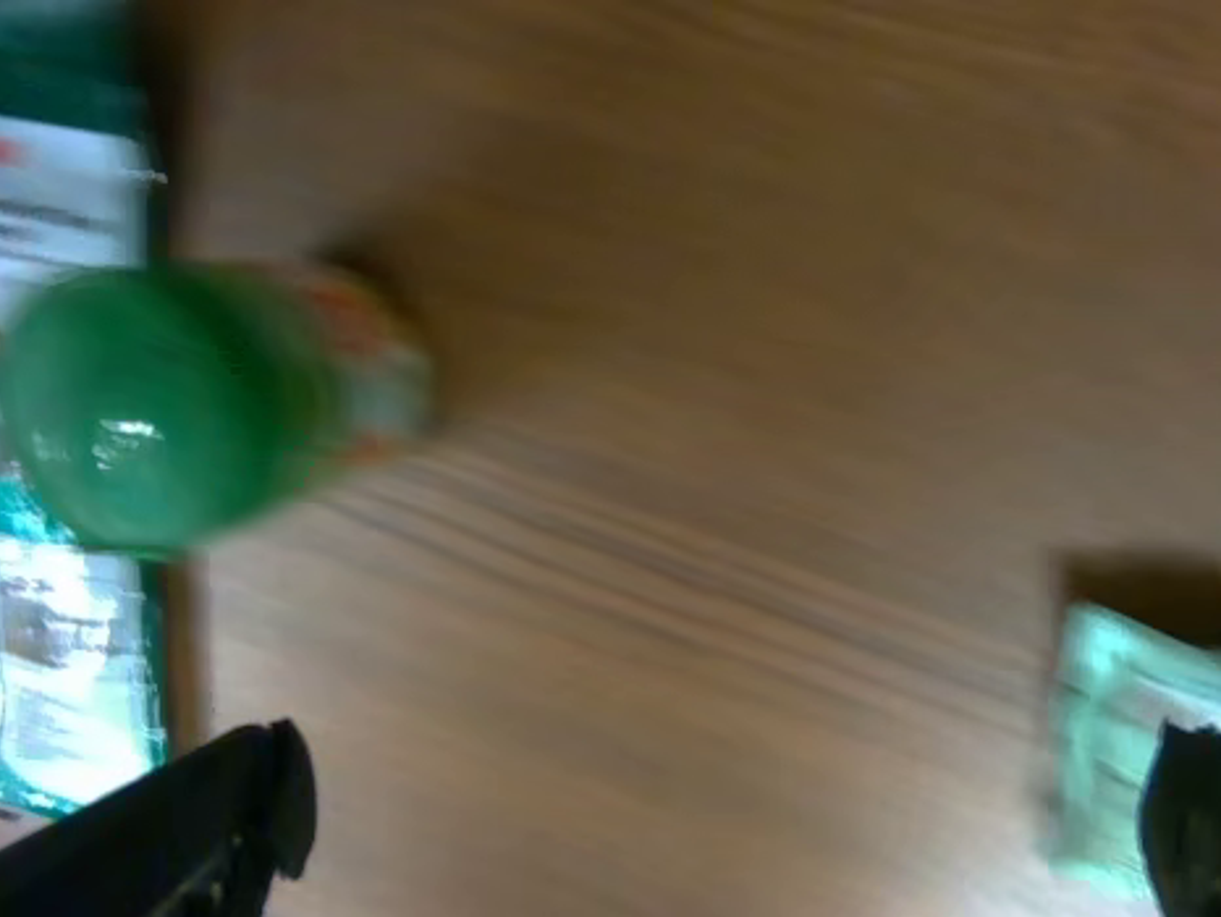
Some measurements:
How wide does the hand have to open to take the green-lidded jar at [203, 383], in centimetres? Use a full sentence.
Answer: Side to side, the width of the green-lidded jar at [203, 383] is about 5.8cm.
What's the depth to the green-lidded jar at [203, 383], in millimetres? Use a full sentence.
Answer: The green-lidded jar at [203, 383] sits 182mm from the camera.
